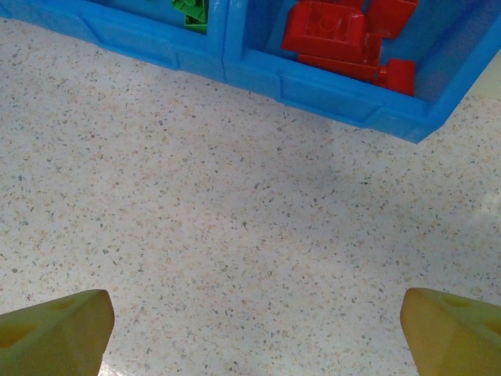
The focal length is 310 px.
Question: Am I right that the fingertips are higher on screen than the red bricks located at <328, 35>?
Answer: No.

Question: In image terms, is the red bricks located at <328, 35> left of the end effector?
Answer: no

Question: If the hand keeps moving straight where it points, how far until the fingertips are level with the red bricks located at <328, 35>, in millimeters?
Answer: The red bricks located at <328, 35>: 184 mm.

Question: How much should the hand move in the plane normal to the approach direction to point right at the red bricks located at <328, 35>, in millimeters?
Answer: Move 54 mm right and 76 mm up.

